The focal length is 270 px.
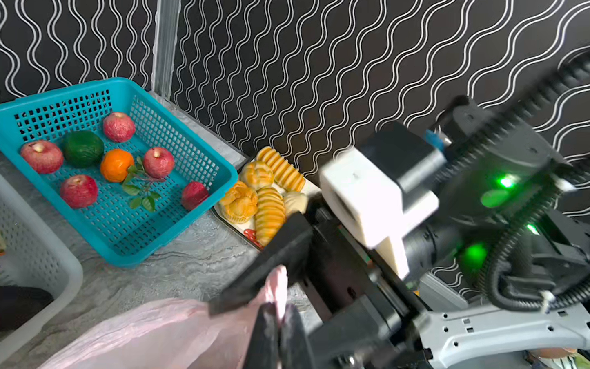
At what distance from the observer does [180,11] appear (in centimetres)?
64.9

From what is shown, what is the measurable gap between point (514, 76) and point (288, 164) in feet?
1.569

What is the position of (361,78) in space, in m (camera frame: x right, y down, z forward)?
(0.135, -0.205, 0.556)

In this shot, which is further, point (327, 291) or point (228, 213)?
point (228, 213)

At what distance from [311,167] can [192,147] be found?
1.019 ft

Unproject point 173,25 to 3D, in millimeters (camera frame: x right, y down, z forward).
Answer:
(-314, -385, 668)

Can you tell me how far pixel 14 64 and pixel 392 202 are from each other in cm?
64.6

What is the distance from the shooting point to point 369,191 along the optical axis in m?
0.127

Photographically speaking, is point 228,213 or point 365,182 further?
point 228,213

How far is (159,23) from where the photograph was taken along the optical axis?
0.658 m

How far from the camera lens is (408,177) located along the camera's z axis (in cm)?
13.1

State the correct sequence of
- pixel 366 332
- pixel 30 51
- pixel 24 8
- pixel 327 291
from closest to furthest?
pixel 366 332 → pixel 327 291 → pixel 24 8 → pixel 30 51

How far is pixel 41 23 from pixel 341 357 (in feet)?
2.127

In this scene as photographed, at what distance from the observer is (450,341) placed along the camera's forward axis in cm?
40.6

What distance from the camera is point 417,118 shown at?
21.85 inches

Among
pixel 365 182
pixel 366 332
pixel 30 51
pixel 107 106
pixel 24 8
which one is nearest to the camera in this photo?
pixel 365 182

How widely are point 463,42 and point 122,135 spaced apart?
2.201 ft

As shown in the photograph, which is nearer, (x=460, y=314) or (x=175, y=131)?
(x=460, y=314)

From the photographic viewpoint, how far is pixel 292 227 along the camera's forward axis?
7.44 inches

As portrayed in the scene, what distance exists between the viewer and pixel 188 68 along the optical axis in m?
0.730

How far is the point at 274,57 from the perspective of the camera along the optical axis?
61.0 centimetres

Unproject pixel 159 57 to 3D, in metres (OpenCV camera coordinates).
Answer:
(-0.375, -0.328, 0.717)

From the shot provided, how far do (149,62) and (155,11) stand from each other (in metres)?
0.127
